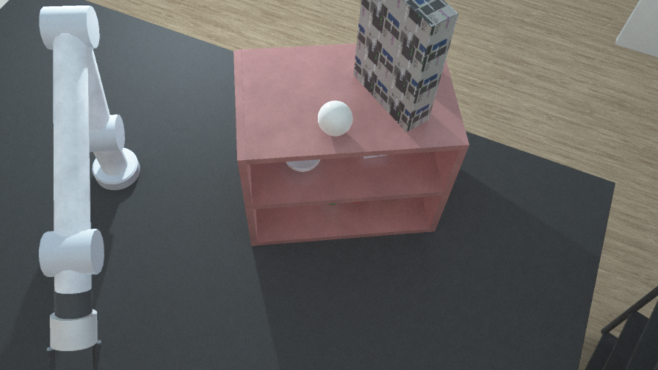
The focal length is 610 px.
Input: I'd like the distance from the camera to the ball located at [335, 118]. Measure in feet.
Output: It's about 3.7 feet away.
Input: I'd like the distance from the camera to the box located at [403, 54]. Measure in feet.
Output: It's about 3.5 feet away.
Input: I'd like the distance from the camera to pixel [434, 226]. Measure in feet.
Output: It's about 4.9 feet away.
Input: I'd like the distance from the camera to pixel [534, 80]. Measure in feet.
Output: It's about 8.5 feet away.
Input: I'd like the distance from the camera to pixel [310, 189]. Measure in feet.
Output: It's about 4.4 feet away.
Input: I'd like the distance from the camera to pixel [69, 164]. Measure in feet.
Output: It's about 3.8 feet away.
